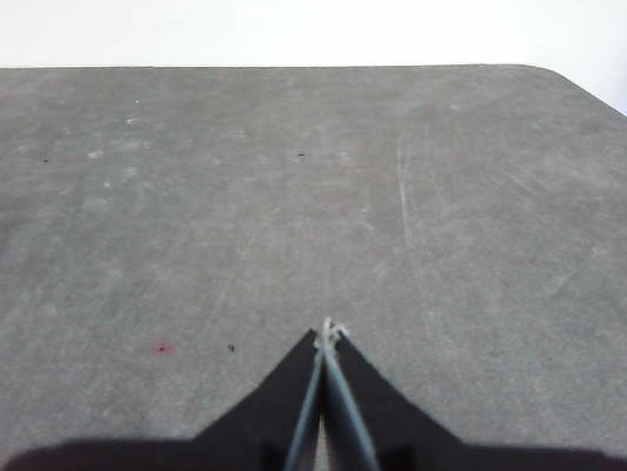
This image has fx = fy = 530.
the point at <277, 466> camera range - 3 in
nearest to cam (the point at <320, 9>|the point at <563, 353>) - the point at <563, 353>
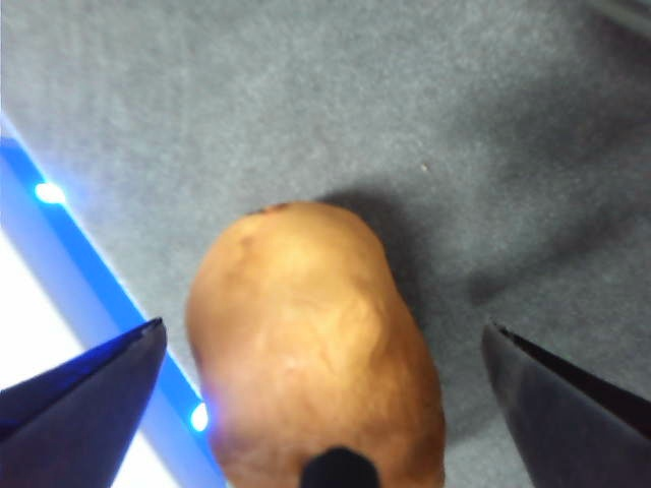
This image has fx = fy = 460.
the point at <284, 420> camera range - 3 in
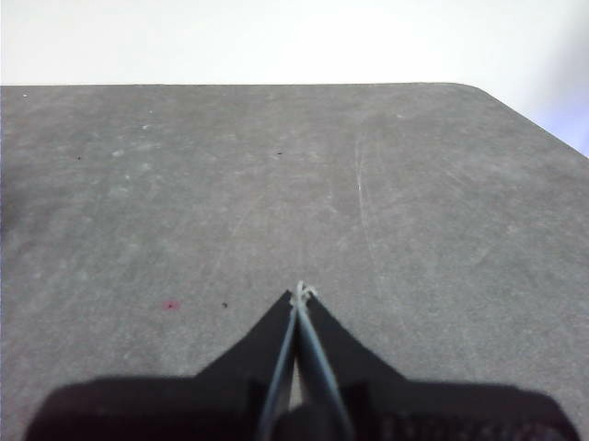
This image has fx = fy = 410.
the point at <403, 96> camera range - 28 in
